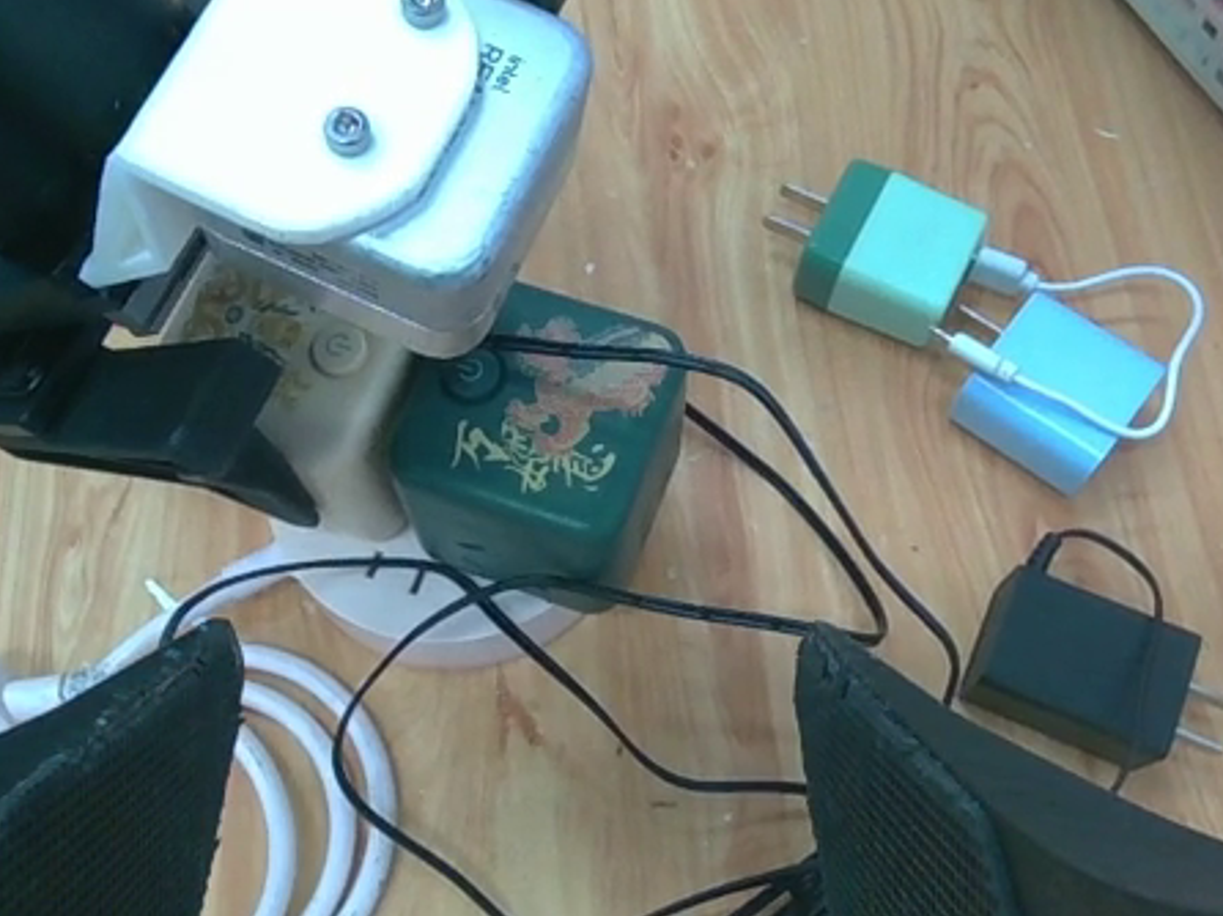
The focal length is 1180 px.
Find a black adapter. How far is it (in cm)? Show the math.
Pixel: (1079, 656)
Edges: (994, 601), (1192, 688)
Apparent size = sqrt((1192 - 994)^2 + (688 - 601)^2) = 216 px
True size: about 5.2 cm
Distance = focal length * true size / apparent size = 1180 * 5.2 / 216 = 28.4 cm
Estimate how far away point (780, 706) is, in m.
0.322
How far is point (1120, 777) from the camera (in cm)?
30.5
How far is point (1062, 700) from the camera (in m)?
0.294
